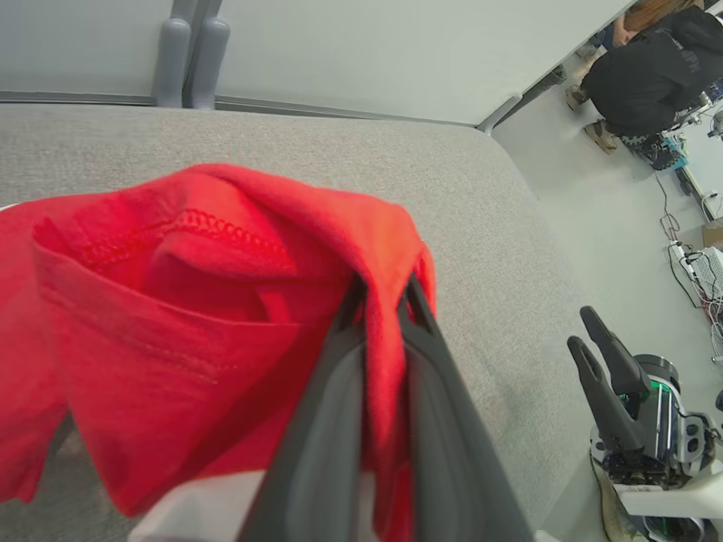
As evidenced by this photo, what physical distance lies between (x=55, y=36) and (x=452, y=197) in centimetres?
53.0

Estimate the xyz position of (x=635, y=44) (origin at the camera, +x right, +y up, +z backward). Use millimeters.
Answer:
(1349, 1116, -1668)

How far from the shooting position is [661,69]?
63.81 inches

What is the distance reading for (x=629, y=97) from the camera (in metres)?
1.733

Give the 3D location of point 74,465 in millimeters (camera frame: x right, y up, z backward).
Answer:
(-140, -96, -179)

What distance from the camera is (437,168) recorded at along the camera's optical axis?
0.467 m

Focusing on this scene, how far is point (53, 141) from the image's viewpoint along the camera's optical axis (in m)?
0.233

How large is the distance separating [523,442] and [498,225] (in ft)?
0.894

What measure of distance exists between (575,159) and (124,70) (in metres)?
1.982

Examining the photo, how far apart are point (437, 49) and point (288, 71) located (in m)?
0.321

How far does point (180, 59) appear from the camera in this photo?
521 millimetres

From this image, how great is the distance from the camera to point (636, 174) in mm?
2286

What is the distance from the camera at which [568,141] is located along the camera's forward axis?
186.5 cm

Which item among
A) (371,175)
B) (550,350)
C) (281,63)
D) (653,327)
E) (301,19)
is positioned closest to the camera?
(371,175)

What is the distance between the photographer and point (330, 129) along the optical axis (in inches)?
15.23

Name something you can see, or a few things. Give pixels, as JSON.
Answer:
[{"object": "garment", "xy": [154, 323]}]

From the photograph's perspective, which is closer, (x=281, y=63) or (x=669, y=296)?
(x=281, y=63)

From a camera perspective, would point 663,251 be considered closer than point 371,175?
No
